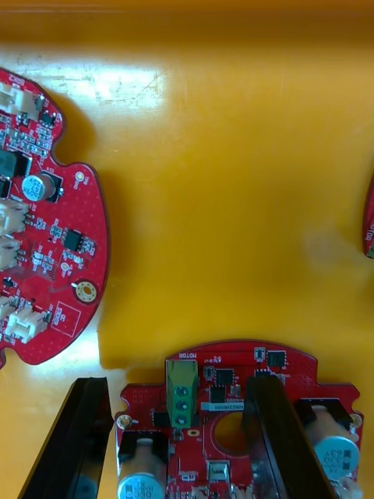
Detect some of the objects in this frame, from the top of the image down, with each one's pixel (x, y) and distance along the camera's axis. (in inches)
- red circuit board: [60, 271], 3.3 in
- red circuit board: [187, 464], 4.5 in

